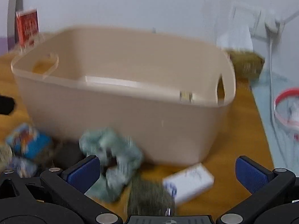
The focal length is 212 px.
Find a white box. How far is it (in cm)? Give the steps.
Pixel: (190, 181)
Endpoints: (182, 170), (197, 195)
Size in the image = √((197 - 182)² + (195 - 170)²) = 29 px
Real size ≈ 3.5 cm
Distance from the camera = focal length × real size / size in the image = 212 × 3.5 / 29 = 25.6 cm
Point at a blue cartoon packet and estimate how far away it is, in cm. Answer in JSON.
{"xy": [28, 141], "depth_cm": 24.0}
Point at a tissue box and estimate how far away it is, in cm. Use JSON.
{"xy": [246, 62], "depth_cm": 47.3}
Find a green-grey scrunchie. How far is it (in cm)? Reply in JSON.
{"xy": [113, 153], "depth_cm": 21.9}
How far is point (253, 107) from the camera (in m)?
0.421
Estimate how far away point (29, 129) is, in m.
0.260
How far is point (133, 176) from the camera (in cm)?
23.8
